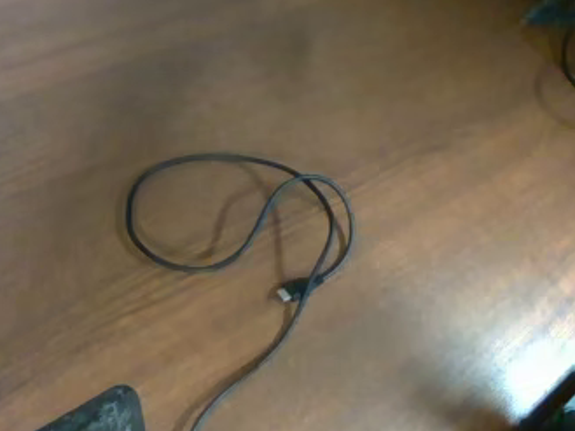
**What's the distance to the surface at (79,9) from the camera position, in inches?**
Roughly 27.7 inches.

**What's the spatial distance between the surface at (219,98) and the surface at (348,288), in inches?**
Roughly 10.6 inches.

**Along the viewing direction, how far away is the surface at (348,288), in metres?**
Roughly 0.604 metres.

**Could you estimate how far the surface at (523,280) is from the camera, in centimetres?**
Roughly 64.8 centimetres.

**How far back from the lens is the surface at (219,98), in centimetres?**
Roughly 68.3 centimetres.

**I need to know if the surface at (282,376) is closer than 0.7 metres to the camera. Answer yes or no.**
Yes.

